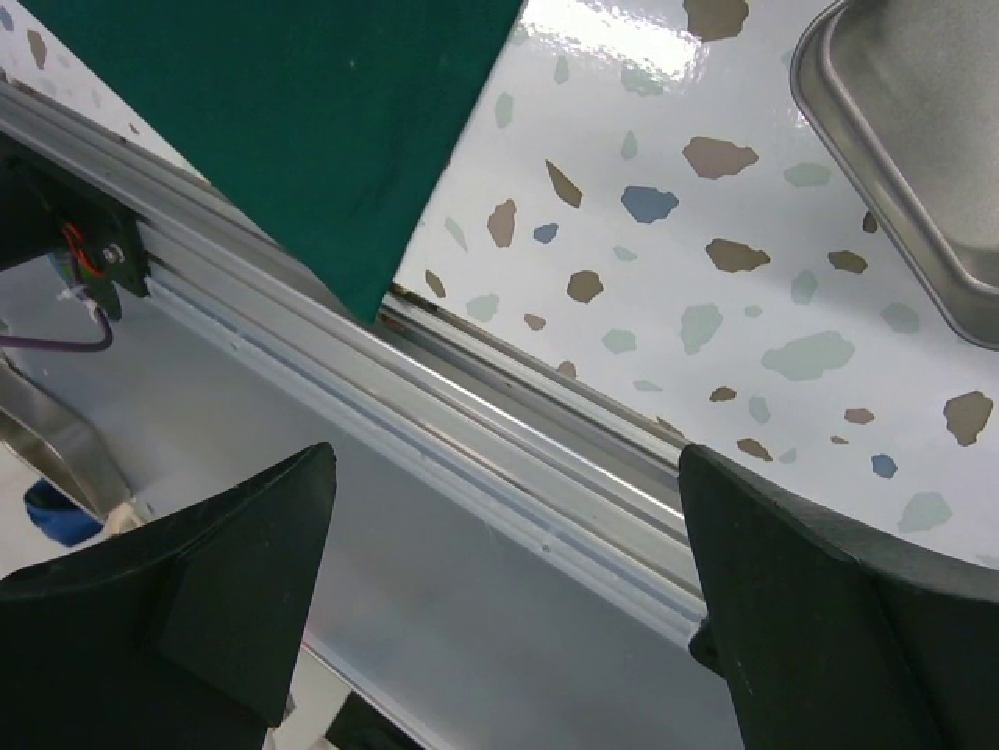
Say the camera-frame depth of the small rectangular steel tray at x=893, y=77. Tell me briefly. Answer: Approximately 145 mm.
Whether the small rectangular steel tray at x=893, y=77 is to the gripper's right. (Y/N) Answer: Y.
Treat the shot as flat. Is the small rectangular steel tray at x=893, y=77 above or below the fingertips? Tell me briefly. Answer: In the shot, the small rectangular steel tray at x=893, y=77 is above the fingertips.
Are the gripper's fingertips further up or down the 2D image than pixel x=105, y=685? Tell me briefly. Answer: In the 2D image, the gripper's fingertips appear further up.
